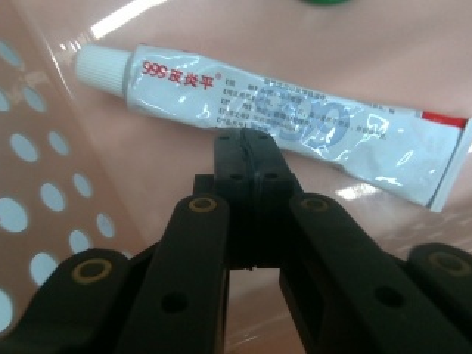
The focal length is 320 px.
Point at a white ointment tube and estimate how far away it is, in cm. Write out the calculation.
Location: (280, 111)
Edges: (77, 77), (460, 166)
Size in the image = √((460 − 77)² + (166 − 77)²) = 393 px
Real size ≈ 14.0 cm
Depth = focal length × real size / size in the image = 320 × 14.0 / 393 = 11.4 cm
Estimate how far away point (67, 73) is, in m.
0.117
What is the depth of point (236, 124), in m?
0.110
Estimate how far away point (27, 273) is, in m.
0.070
